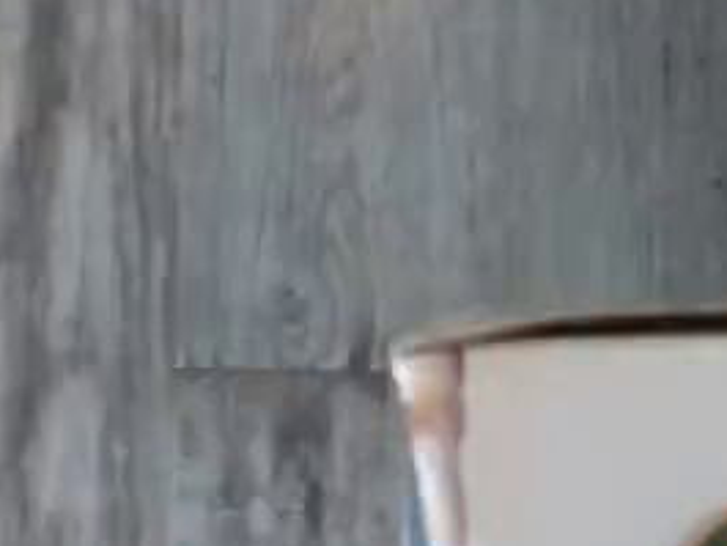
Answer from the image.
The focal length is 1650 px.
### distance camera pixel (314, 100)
Approximately 46.1 cm

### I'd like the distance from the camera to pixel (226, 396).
Approximately 45.6 cm

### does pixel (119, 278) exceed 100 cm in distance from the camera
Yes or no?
No

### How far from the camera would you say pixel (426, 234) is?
Approximately 45.8 cm

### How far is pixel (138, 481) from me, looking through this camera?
Approximately 45.5 cm

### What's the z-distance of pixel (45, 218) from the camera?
Approximately 46.2 cm

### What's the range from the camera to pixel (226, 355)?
Approximately 45.6 cm

